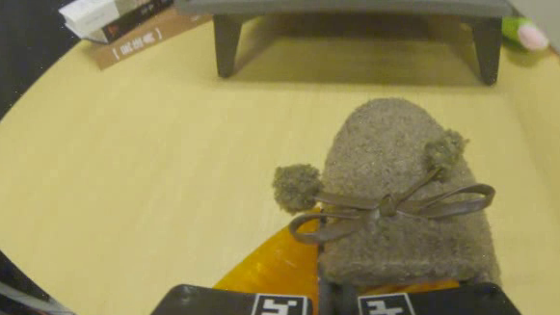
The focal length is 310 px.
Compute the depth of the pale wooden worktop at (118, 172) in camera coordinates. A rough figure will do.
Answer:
~12 inches
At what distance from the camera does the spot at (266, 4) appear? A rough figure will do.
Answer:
~11 inches
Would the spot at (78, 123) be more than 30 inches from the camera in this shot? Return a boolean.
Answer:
false
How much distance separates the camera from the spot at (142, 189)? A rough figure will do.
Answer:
~12 inches
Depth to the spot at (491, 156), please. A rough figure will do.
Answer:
~10 inches
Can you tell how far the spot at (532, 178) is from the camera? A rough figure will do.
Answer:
~9 inches
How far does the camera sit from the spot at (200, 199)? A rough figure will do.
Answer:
~11 inches
